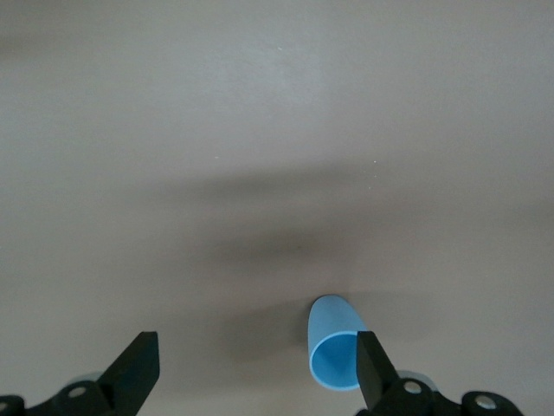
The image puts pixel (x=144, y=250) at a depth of 17.3 inches.
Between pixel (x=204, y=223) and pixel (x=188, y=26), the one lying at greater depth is pixel (x=204, y=223).
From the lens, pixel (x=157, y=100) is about 15.2 inches away.
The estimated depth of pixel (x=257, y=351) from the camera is 19.3 inches.
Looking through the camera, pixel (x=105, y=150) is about 15.7 inches away.
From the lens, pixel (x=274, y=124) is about 15.6 inches away.
